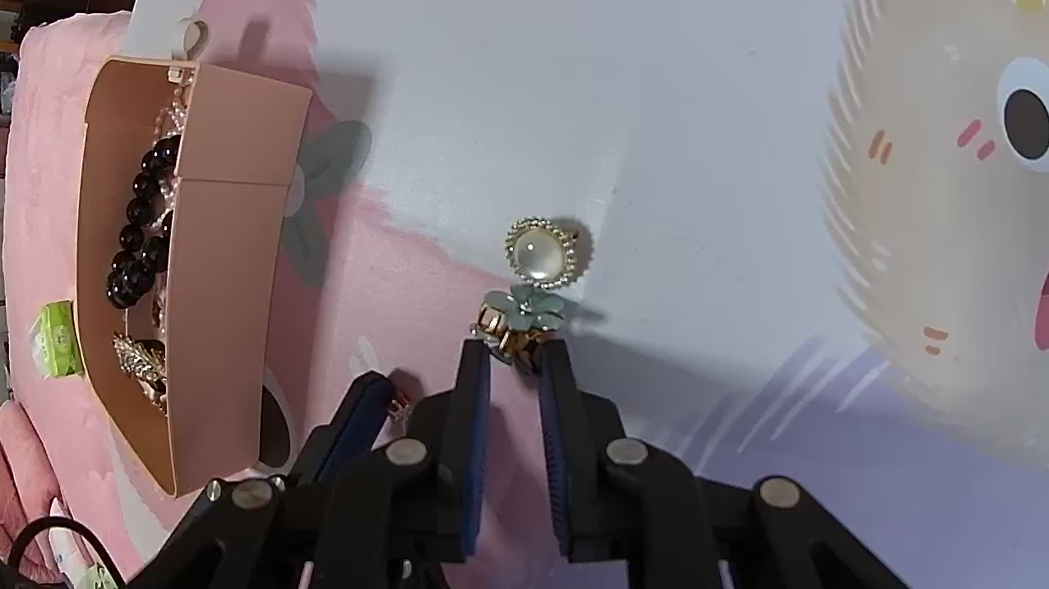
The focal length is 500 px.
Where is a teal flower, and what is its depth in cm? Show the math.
Pixel: (531, 308)
Edge pixels: (492, 307), (564, 307)
Size in pixels = 564 - 492 = 72 px
Real size ≈ 1.9 cm
Depth = focal length * real size / size in pixels = 500 * 1.9 / 72 = 13.2 cm
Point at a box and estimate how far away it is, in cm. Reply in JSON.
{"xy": [243, 130], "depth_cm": 14.7}
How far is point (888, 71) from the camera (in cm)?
9.3
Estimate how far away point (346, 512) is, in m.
0.062
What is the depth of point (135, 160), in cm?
21.1
